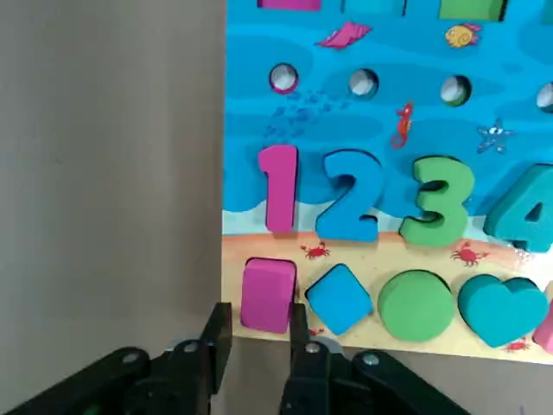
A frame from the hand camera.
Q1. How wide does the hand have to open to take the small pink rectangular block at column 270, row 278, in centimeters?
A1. It's about 2.3 cm across.

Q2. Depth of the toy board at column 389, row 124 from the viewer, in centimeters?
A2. Estimated at 13.4 cm.

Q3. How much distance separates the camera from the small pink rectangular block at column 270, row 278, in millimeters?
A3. Close to 147 mm.

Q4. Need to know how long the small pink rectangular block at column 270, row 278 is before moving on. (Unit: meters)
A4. Maybe 0.033 m.

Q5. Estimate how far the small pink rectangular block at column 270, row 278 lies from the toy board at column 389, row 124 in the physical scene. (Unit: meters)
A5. It comes to 0.081 m.

